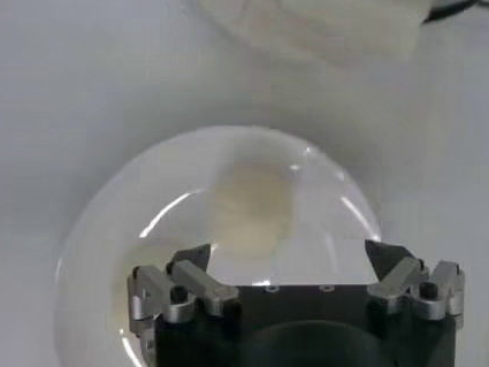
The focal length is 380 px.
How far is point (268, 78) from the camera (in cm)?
38.9
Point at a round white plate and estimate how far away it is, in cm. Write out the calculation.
Position in the image: (169, 207)
Edge pixels: (58, 288), (352, 181)
Size in pixels = sqrt((352 - 58)**2 + (288 - 181)**2) = 313 px
True size ~ 28.4 cm
Depth = focal length * true size / size in pixels = 380 * 28.4 / 313 = 34.5 cm
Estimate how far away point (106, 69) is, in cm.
34.1
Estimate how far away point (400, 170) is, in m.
0.440
